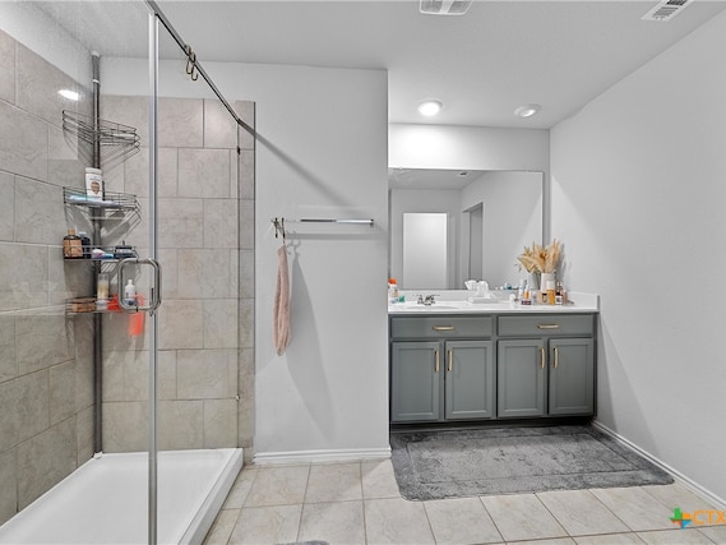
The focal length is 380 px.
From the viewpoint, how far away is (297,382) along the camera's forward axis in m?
2.34

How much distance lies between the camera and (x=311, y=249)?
2340 millimetres

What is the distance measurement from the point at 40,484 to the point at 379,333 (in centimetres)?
164

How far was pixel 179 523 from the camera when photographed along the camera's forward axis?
158cm

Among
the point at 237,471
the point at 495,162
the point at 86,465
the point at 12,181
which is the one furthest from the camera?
the point at 495,162

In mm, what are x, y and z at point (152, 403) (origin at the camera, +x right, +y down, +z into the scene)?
(-812, 508, 1493)

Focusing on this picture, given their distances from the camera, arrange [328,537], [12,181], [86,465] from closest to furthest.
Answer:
[12,181] → [86,465] → [328,537]

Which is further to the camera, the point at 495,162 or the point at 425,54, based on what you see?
the point at 495,162

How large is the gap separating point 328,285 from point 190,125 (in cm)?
112

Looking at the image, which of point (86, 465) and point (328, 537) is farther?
point (328, 537)

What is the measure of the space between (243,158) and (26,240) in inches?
52.4

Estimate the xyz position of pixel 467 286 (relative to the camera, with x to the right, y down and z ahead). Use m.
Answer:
(0.88, 0.12, 3.18)

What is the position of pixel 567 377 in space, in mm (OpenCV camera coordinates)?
(1468, 751, 2717)

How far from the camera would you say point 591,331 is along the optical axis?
8.93 ft

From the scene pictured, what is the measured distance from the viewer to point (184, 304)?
1680 millimetres

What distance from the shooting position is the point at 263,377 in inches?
91.5

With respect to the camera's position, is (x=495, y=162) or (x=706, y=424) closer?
(x=706, y=424)

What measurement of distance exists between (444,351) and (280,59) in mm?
2114

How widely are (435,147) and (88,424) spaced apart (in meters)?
2.87

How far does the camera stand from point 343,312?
2.36 m

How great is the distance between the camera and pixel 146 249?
143 centimetres

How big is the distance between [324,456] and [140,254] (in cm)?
160

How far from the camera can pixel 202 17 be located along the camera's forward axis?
1.91 m
